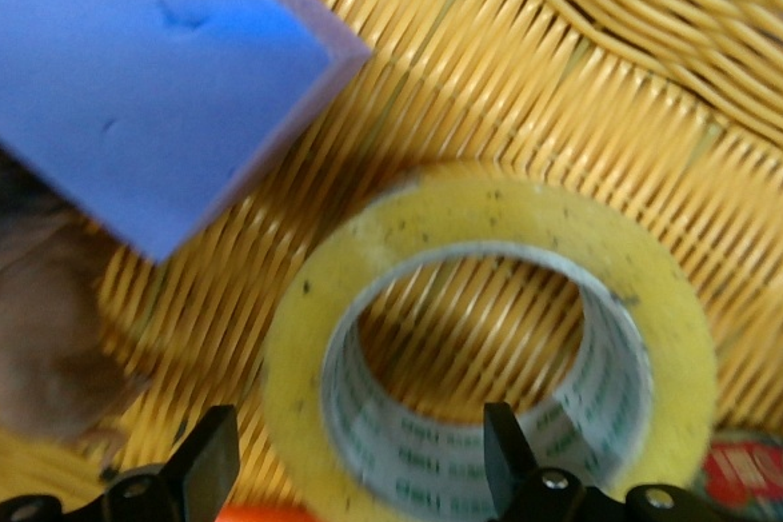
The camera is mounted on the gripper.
If a person has spotted the tape located at <300, 351>, is looking leftward in the picture the right advice for finding the red round lid located at <766, 485>?
[1] no [2] yes
1
Should I advise someone starting from the red round lid located at <766, 485> to search to the right in the image for the tape located at <300, 351>?
[1] no [2] yes
1
